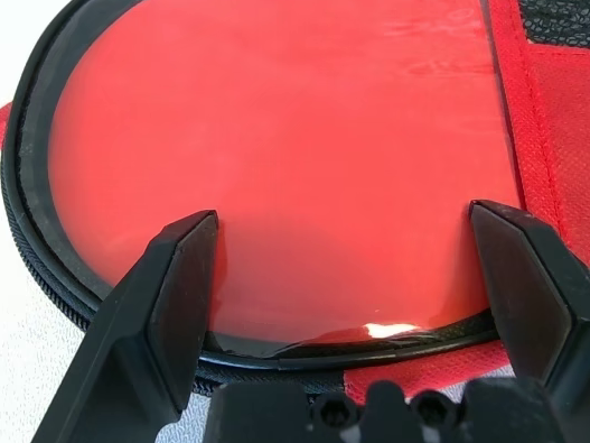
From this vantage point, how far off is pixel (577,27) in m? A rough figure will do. 0.15 meters.
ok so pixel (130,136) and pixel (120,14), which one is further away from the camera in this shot Pixel (120,14).
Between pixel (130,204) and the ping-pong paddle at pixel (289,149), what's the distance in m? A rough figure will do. 0.05 meters.
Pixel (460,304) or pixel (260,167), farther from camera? Pixel (260,167).
